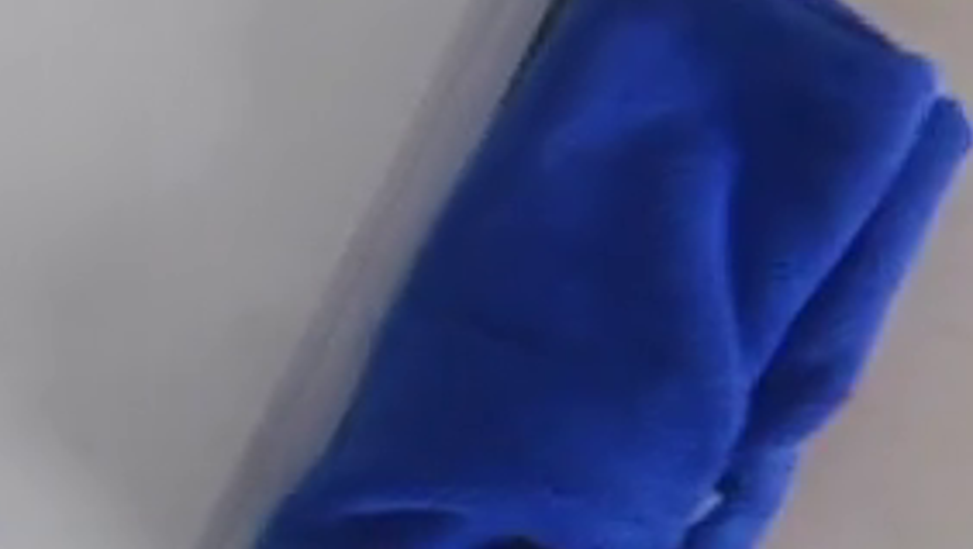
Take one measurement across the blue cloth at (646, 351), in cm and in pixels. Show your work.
Physical span ≈ 7.9 cm
Edges: (432, 232), (803, 438)
Span in pixels = √((803 - 432)² + (438 - 232)²) = 424 px
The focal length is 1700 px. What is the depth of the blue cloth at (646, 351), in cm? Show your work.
Distance = focal length × physical span / span in pixels = 1700 × 7.9 / 424 = 31.7 cm
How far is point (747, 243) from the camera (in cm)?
31.3
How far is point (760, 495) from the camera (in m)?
0.317
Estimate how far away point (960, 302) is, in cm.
35.2
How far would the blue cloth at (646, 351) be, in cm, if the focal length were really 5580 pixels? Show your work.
Distance = focal length × physical span / span in pixels = 5580 × 7.9 / 424 = 104.0 cm
